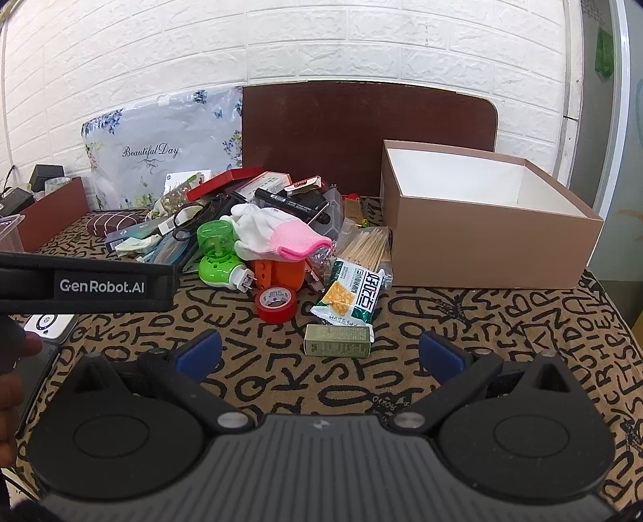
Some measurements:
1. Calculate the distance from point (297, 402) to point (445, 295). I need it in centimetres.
That's roughly 21.9 cm.
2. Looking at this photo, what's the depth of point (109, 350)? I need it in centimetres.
It's roughly 26.2 cm from the lens.
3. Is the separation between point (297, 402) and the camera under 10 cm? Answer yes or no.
No
